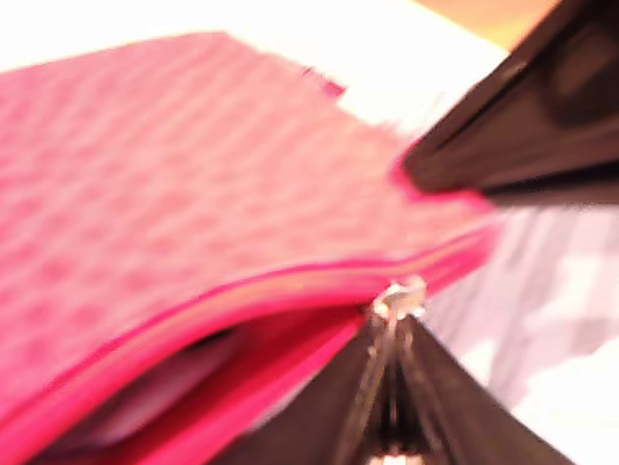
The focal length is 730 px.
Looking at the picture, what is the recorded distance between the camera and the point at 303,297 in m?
0.139

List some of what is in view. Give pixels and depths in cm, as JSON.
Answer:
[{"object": "zipper", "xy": [399, 301], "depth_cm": 14.5}]

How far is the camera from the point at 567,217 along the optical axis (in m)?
0.273

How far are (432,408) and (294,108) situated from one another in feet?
0.320

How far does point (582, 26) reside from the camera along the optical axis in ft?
0.529

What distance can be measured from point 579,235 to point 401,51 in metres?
0.113

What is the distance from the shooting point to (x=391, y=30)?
1.071 feet

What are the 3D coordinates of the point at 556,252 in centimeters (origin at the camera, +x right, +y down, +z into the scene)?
(8.9, 0.7, 26.1)

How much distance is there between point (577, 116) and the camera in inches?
6.14

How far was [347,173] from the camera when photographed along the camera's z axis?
0.162m

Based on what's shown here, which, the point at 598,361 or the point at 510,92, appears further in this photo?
the point at 598,361

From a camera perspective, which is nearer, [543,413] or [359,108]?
[543,413]

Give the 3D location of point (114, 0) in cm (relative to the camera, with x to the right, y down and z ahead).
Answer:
(-7.9, -9.5, 30.3)

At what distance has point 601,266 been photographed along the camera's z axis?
26.1 centimetres

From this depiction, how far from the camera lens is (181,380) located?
0.474ft

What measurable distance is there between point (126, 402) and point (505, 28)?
274 mm

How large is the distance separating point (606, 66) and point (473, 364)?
0.344 feet

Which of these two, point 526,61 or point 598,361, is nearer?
point 526,61
